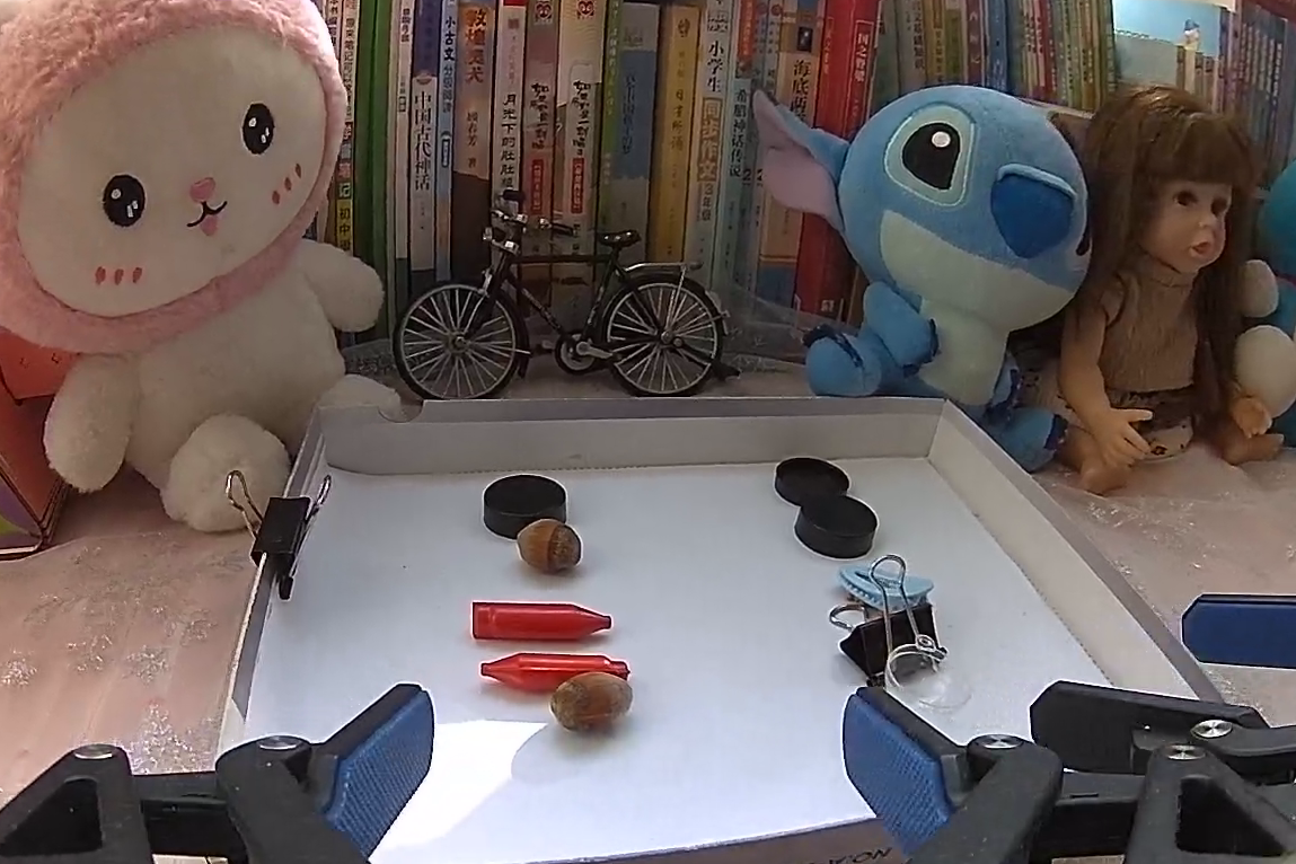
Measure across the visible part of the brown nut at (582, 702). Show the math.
True size ≈ 2.4 cm
Edges: (550, 702), (631, 702)
Size in the image = 631 − 550 = 81 px
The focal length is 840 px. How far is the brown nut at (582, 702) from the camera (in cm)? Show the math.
Depth = focal length × true size / size in the image = 840 × 2.4 / 81 = 24.9 cm
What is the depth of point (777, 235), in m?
0.494
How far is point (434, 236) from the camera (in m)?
0.442
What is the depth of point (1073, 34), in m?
0.477
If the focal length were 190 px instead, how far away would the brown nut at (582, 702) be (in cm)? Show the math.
Depth = focal length × true size / size in the image = 190 × 2.4 / 81 = 5.6 cm
